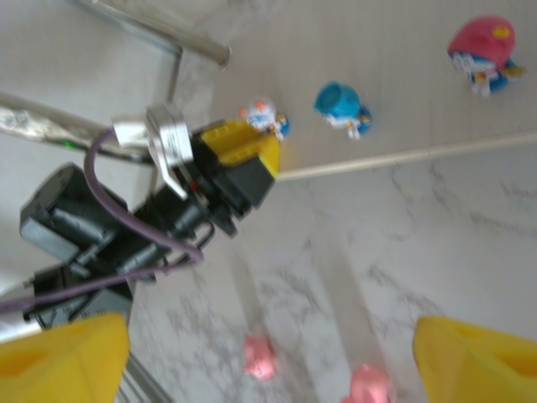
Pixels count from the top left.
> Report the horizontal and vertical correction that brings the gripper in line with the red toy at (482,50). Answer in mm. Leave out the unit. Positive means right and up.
(+105, +73)
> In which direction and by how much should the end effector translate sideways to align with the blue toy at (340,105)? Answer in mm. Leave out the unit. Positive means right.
+47
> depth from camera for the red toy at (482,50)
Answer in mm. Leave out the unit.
164
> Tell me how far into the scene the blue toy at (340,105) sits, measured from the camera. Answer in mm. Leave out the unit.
225
